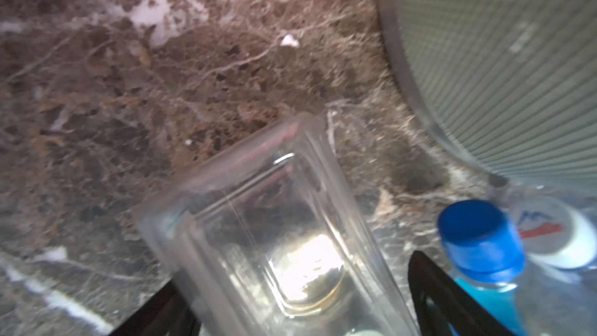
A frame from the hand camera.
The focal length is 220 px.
Q1. To find the bottle near [470, 229] in the image after spotting the white cap near [562, 240], should I look left or right?
A1. Left.

Q2. To shift a zoomed-in viewing window from the white cap near [562, 240] over to the bottle near [470, 229], would the window move left or right?
A2. Left.

